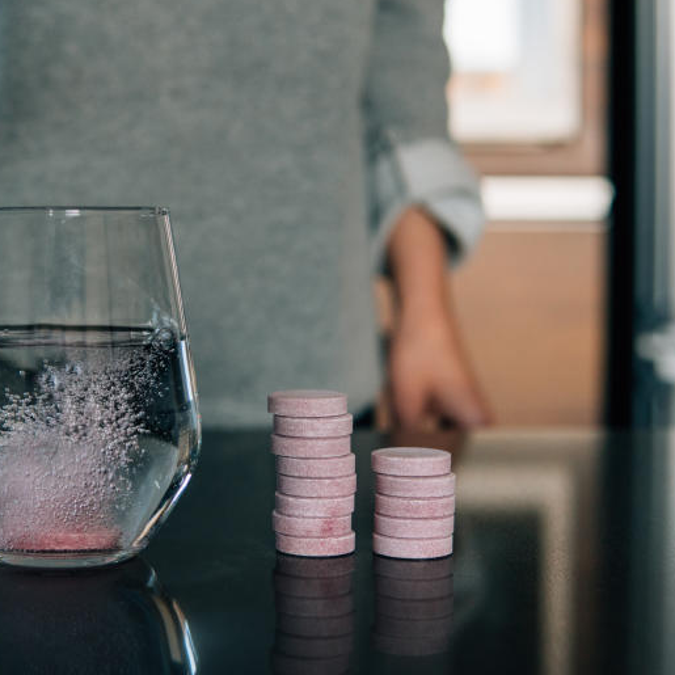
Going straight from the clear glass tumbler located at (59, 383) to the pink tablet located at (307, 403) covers 0.092 m.
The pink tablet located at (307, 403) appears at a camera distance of 0.663 m.
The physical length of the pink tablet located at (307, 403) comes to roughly 0.025 m.
